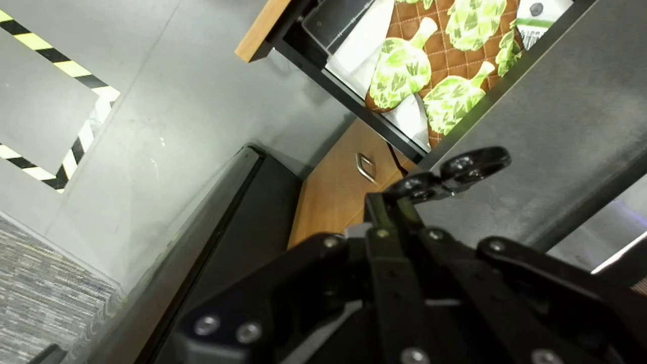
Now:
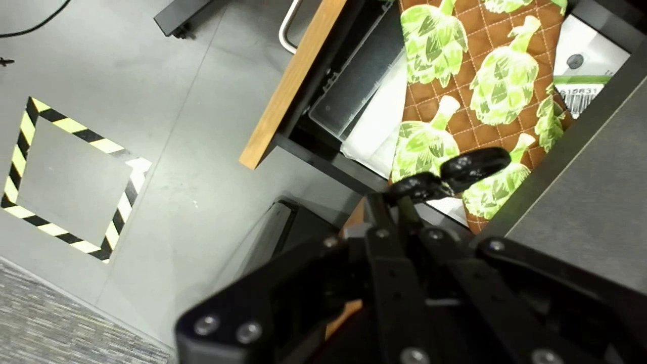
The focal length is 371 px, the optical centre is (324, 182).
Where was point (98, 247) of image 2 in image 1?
[53, 176]
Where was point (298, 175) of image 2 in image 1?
[269, 123]
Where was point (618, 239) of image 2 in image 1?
[547, 151]
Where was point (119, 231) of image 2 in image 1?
[78, 161]
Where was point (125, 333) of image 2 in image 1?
[74, 267]
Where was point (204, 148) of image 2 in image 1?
[177, 84]
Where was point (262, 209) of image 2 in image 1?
[230, 153]
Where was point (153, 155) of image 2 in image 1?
[122, 85]
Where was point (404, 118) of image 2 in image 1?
[388, 35]
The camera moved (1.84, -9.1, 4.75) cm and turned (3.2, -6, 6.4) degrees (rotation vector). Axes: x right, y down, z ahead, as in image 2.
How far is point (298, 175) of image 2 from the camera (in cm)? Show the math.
In image 1: (269, 123)
Lens distortion: small
With the camera's turn undone = (269, 123) rotated by (-3.2, 6, -6.4) degrees = (303, 149)
Shift in y = 149 - 175 = -26 px
Pixels from centre = 149 - 182 = -33 px
Depth = (focal length · move down - pixels from centre · move ahead) / shift = (371 · (-9.1) - (-33) · 4.75) / (-26) = (-3376.1 - (-156.75)) / (-26) = -3219.35 / (-26) = 123.8 cm
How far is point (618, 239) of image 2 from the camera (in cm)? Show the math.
In image 1: (547, 151)
Lens distortion: small
With the camera's turn undone = (547, 151) rotated by (-3.2, 6, -6.4) degrees = (598, 142)
Shift in y = 142 - 239 = -97 px
Pixels from centre = 142 - 182 = -40 px
Depth = (focal length · move down - pixels from centre · move ahead) / shift = (371 · (-9.1) - (-40) · 4.75) / (-97) = (-3376.1 - (-190)) / (-97) = -3186.1 / (-97) = 32.8 cm
